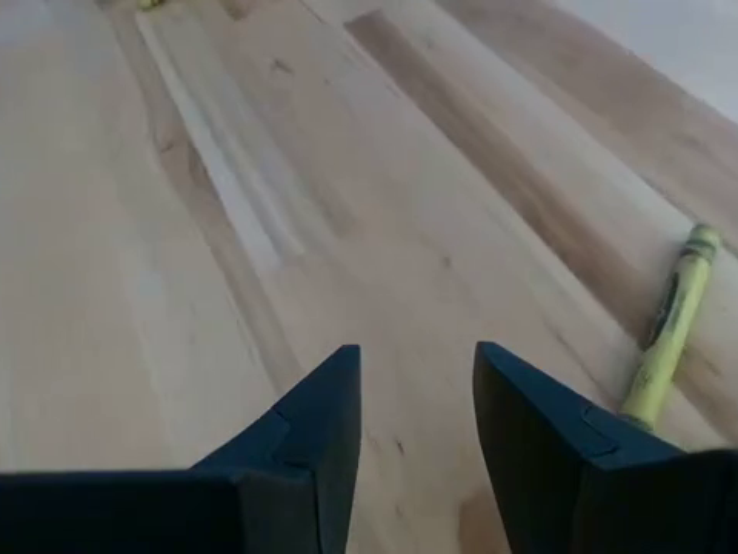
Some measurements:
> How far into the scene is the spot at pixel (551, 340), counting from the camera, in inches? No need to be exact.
approximately 6 inches
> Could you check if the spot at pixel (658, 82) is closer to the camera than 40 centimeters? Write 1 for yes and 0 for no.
1
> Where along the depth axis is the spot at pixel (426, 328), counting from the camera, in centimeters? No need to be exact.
approximately 15 centimeters
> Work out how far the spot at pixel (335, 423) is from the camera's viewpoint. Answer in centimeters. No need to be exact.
approximately 7 centimeters
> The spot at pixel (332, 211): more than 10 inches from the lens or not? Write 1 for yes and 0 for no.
0
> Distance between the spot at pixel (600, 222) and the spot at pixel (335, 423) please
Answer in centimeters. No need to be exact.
approximately 13 centimeters
